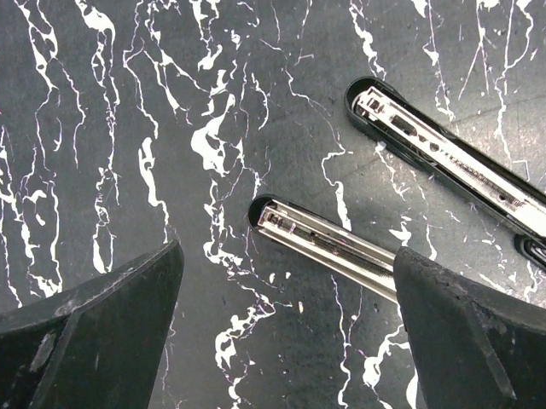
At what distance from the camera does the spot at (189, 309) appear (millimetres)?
Looks like 280 mm.
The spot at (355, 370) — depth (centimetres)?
Its depth is about 24.6 cm.
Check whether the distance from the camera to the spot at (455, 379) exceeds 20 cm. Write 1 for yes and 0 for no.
0
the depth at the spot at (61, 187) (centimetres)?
Looks like 31.0 cm.
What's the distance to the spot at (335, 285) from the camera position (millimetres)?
Roughly 249 mm from the viewpoint.
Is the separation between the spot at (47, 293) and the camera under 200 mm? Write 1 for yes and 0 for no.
0
